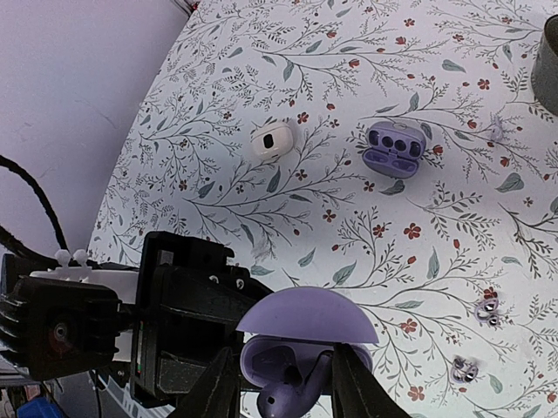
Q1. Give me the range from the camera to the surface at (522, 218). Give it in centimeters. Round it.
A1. Close to 23 cm.

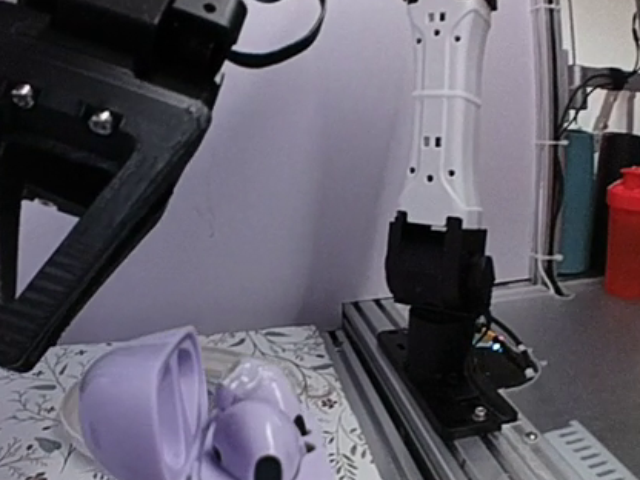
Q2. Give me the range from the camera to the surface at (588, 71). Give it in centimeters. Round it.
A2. Close to 64 cm.

